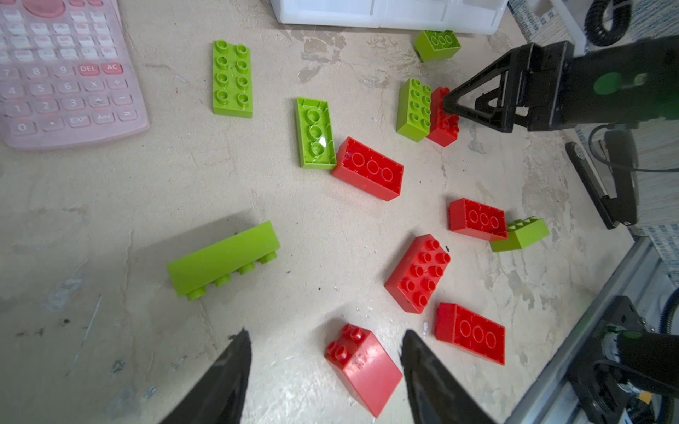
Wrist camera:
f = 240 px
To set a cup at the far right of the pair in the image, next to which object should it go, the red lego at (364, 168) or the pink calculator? the red lego
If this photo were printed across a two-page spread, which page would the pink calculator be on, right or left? left
